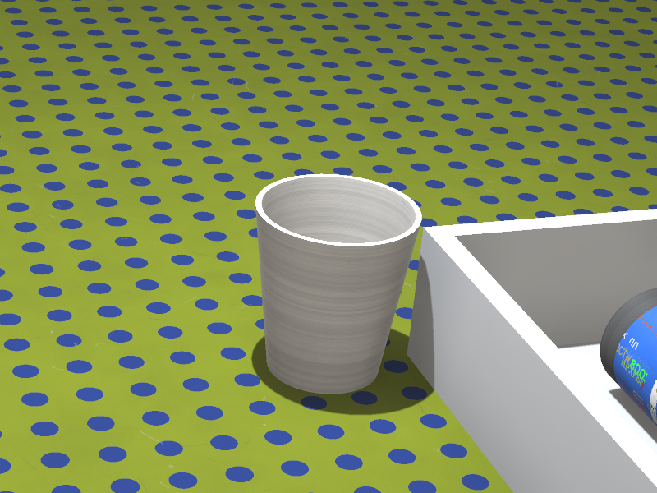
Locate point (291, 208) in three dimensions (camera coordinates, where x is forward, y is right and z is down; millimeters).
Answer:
(886, -19, -20)

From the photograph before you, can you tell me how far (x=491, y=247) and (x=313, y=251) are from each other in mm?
111

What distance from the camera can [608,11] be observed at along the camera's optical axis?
1477 millimetres

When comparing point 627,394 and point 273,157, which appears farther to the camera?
point 273,157

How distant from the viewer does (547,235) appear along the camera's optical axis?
0.895m

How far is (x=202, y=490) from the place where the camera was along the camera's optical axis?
30.85 inches

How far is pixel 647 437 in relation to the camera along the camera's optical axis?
85.5cm

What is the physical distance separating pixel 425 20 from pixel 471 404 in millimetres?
627

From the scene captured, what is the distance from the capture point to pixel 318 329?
2.780ft

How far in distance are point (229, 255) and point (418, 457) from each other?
222 mm

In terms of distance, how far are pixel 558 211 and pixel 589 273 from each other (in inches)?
7.21

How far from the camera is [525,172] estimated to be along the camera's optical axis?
1.146 metres

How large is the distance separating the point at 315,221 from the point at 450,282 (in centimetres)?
8.5

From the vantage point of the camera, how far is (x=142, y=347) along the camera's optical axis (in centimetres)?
89.4

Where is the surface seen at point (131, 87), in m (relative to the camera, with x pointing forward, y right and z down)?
(1.218, -0.139, -0.112)

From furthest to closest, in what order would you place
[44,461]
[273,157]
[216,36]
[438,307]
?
[216,36] → [273,157] → [438,307] → [44,461]

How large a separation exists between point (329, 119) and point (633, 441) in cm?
52.9

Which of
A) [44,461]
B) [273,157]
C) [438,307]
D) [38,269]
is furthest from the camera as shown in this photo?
[273,157]

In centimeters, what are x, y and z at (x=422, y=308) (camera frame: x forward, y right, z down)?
(88.9, 4.8, 3.2)

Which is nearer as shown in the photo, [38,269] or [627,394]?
[627,394]

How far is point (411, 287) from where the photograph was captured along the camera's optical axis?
98.3 cm

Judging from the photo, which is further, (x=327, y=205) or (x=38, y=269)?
(x=38, y=269)

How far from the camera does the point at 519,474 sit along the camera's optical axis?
798 millimetres
